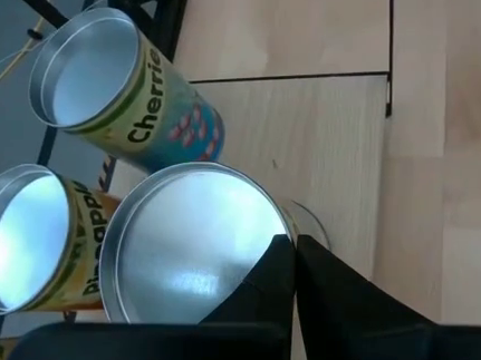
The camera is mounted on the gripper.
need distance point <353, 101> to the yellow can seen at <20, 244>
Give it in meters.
0.197 m
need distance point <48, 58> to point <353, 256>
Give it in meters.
0.198 m
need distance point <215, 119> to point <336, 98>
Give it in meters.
0.081 m
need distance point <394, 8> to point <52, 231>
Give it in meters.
0.289 m
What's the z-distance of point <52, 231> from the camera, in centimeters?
15.7 cm
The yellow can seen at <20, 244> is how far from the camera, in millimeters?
166 mm
